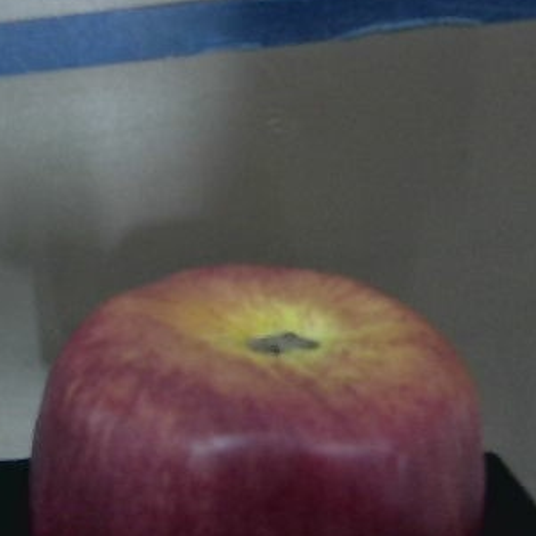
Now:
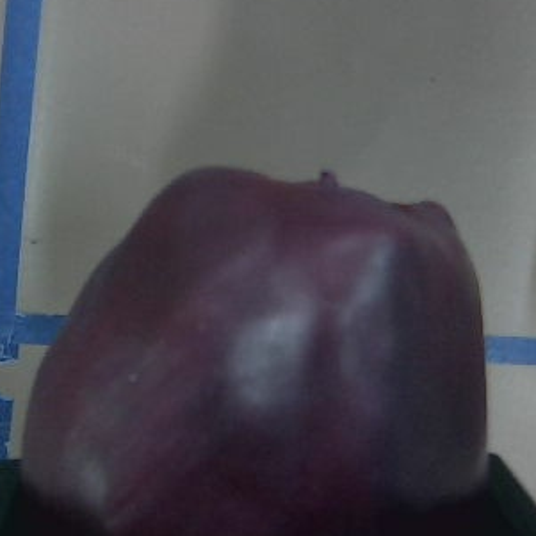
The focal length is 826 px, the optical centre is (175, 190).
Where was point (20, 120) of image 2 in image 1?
out of view
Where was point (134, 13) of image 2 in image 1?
out of view
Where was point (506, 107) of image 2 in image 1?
out of view
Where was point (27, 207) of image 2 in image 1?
out of view
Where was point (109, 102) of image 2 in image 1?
out of view
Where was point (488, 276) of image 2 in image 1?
out of view
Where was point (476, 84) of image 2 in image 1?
out of view
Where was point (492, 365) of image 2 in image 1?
out of view
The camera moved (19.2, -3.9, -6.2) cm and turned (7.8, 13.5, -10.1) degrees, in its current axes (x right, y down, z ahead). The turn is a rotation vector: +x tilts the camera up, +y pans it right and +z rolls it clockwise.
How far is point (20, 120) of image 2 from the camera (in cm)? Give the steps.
Same point in image 1: out of view, so can't triangulate
Estimated depth ≈ 24.0 cm
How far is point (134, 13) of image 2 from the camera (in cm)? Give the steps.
Same point in image 1: out of view, so can't triangulate
Estimated depth ≈ 24.1 cm
